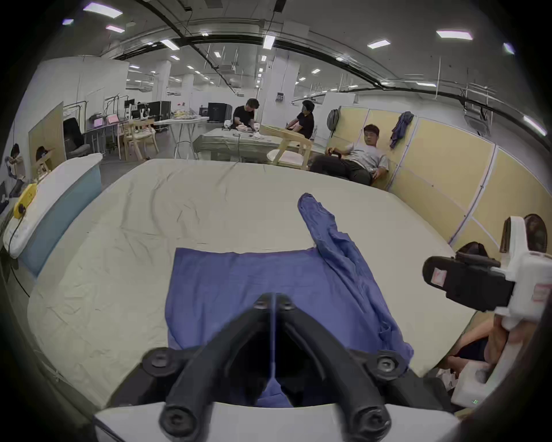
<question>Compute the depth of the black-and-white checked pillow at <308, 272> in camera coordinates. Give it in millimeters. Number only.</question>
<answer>not visible</answer>
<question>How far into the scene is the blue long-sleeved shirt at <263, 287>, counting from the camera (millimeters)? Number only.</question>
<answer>332</answer>
